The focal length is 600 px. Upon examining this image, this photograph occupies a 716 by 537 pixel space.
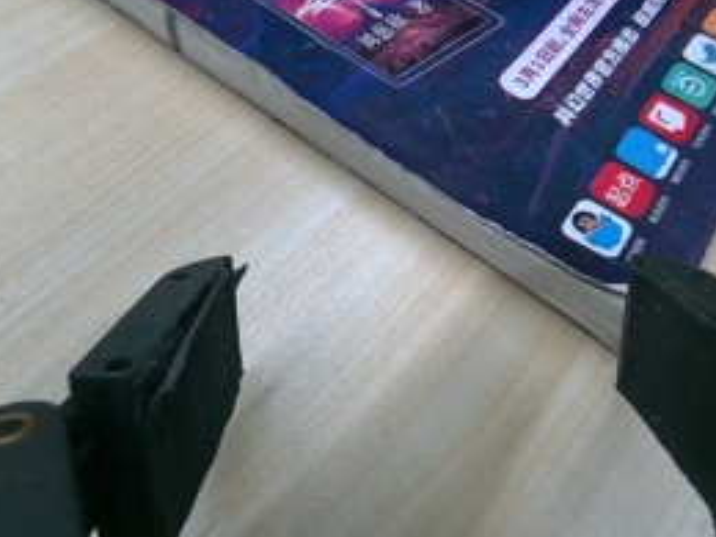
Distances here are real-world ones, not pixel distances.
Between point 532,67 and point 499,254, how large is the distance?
0.179 feet

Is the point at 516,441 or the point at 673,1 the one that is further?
the point at 673,1

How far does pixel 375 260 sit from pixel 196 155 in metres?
0.050

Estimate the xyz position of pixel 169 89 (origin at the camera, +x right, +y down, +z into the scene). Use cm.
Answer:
(-4.7, -4.5, 15.0)

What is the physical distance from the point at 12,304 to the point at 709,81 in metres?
0.172

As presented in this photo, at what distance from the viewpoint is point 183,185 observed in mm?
138

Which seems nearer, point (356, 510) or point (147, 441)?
point (147, 441)

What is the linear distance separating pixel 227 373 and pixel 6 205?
77 mm

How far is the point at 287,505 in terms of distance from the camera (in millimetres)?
109

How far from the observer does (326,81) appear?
140 mm

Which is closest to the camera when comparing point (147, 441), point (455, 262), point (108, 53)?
point (147, 441)

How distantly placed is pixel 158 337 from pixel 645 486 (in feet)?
0.316

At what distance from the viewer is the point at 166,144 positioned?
5.62 inches

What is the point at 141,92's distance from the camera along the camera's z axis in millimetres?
149

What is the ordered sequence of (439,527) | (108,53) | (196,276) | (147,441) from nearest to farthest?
(147,441) < (196,276) < (439,527) < (108,53)

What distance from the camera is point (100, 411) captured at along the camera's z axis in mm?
64

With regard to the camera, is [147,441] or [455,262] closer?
[147,441]

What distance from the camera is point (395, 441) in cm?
11.5

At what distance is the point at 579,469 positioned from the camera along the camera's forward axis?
0.377 feet

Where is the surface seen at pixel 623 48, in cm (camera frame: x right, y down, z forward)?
(7.1, -5.9, 15.4)

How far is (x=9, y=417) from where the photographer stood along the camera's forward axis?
0.065 meters

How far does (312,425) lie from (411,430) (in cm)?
1.9

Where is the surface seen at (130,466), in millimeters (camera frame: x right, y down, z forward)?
(-24, 21, 66)
